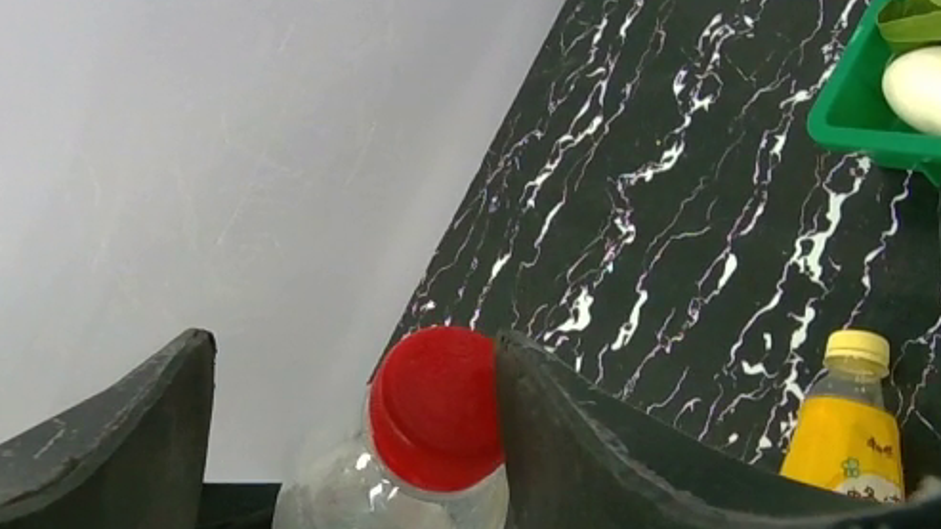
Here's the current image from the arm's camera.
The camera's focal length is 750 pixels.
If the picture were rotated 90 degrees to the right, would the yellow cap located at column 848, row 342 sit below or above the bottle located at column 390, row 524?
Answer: below
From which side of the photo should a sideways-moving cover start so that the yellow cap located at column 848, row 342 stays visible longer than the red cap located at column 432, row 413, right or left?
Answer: left
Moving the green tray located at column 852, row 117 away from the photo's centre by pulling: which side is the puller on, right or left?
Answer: right
